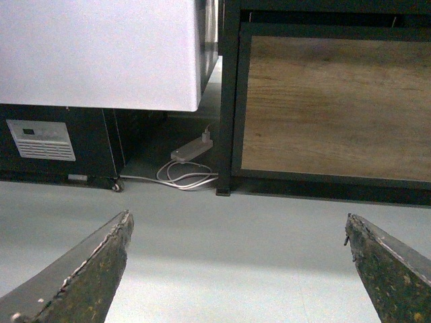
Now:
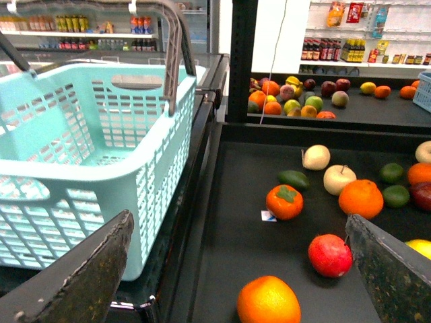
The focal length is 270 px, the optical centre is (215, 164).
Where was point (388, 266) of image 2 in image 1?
on the gripper
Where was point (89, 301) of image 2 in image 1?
on the gripper
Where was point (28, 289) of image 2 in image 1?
on the gripper
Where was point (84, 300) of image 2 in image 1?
on the gripper
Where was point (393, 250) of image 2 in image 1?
on the gripper
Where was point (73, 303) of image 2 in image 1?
on the gripper
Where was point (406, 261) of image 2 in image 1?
on the gripper
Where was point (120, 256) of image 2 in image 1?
on the gripper
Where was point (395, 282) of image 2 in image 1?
on the gripper
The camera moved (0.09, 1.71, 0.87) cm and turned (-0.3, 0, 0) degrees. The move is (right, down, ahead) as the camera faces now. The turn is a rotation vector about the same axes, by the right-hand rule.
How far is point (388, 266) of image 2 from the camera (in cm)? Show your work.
In image 1: it moves with the camera, so can't triangulate
Depth by eye: about 7.8 cm
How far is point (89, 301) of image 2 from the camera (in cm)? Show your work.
In image 1: it moves with the camera, so can't triangulate
Depth by eye: about 7.5 cm
